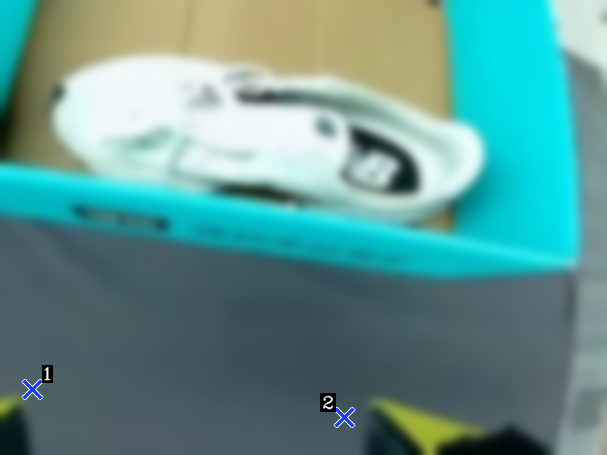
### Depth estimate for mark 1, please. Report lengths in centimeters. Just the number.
29.7

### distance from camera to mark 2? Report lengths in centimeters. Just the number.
36.9

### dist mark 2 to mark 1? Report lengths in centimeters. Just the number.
25.1

